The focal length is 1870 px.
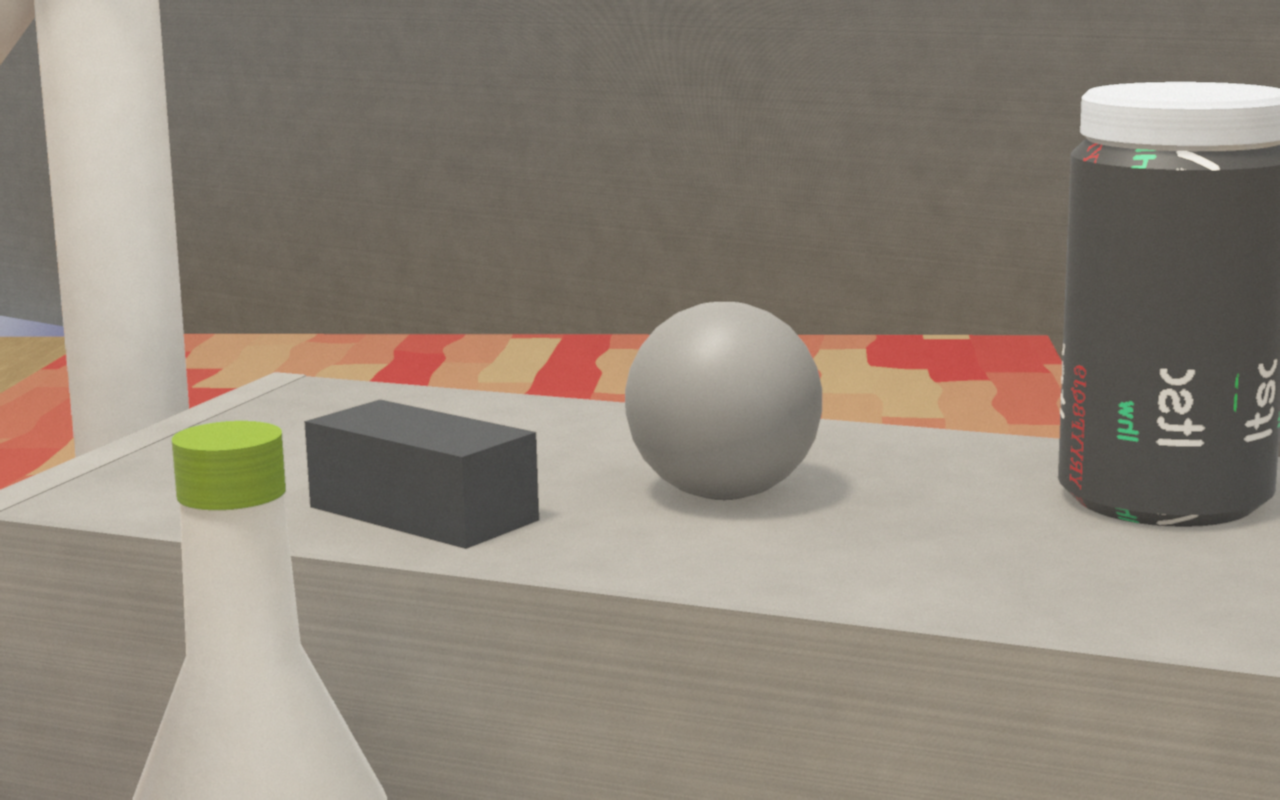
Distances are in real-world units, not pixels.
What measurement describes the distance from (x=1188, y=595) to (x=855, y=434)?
191 millimetres

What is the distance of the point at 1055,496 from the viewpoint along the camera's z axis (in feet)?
2.075

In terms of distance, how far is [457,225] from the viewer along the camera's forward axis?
14.993 ft

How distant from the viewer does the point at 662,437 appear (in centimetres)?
60.9

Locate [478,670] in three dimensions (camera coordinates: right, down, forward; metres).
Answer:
(-0.049, 0.083, 0.574)

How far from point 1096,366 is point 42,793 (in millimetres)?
388

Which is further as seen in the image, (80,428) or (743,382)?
(80,428)

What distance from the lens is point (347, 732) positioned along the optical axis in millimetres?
544

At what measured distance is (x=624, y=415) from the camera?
743mm

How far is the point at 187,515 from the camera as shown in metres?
0.513

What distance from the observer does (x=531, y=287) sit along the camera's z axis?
447.7 centimetres

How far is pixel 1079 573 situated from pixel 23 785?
14.55 inches

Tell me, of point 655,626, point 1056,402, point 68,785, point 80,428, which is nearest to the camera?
point 655,626

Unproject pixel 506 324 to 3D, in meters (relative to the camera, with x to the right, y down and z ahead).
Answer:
(-0.324, -0.183, 4.549)

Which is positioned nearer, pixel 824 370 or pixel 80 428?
pixel 80 428

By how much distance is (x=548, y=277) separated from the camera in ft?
14.568

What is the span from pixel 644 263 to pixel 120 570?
367.6cm
